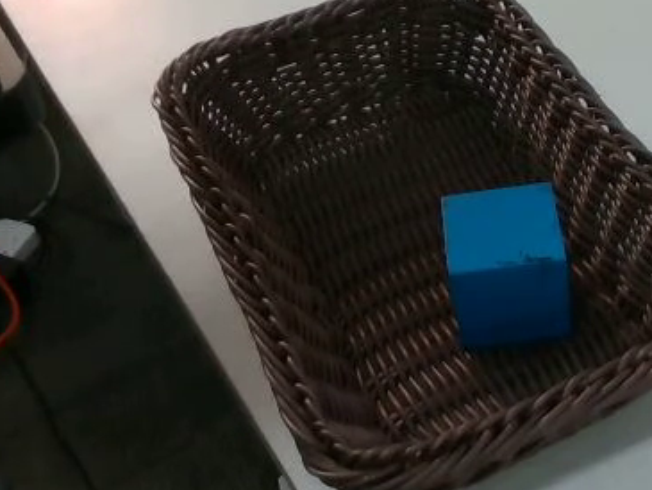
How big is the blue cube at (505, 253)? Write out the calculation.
Real span ≈ 6.9 cm
Endpoints: (497, 189), (517, 343)
Apparent span = sqrt((517 - 497)^2 + (343 - 189)^2) = 155 px
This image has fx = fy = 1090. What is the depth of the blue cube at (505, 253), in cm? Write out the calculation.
Depth = focal length * real span / apparent span = 1090 * 6.9 / 155 = 48.5 cm
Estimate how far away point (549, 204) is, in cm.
47.0
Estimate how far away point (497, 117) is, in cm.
58.4
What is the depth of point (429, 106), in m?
0.606
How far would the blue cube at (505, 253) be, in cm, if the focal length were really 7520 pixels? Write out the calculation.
Depth = focal length * real span / apparent span = 7520 * 6.9 / 155 = 334.8 cm
